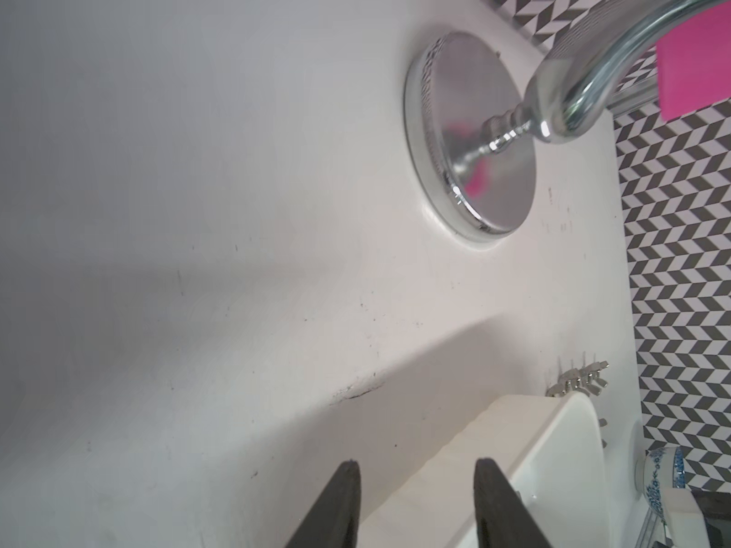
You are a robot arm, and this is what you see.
In this photo, does the surface at column 308, row 265 lie less than 400 mm from the point the shot was taken from?
[a] Yes [b] No
Answer:
[a] Yes
160 mm — is the surface at column 151, row 417 closer than that to the camera?
[a] Yes [b] No
Answer:
[a] Yes
how far is it the surface at column 308, row 265 to the blue-patterned bowl at column 659, row 475
[a] 1345 mm [b] 629 mm [c] 920 mm
Answer:
[b] 629 mm
The blue-patterned bowl at column 659, row 475 is how far from the camera?
[a] 266 mm [b] 426 mm [c] 684 mm [d] 166 mm
Answer:
[b] 426 mm
The surface at column 32, row 285 is how far from the camera?
[a] 67 mm [b] 112 mm [c] 188 mm [d] 40 mm
Answer:
[b] 112 mm
Between the surface at column 144, row 111 and the surface at column 370, row 255, which is further from where the shot was taken?
[a] the surface at column 370, row 255 [b] the surface at column 144, row 111
Answer:
[a] the surface at column 370, row 255
Please report the distance between the lens and the surface at column 117, row 281.
[a] 124 mm [b] 58 mm [c] 266 mm
Answer:
[a] 124 mm
How much distance separates the camera from the surface at column 79, row 134?
[a] 194 mm [b] 79 mm [c] 124 mm
Answer:
[c] 124 mm
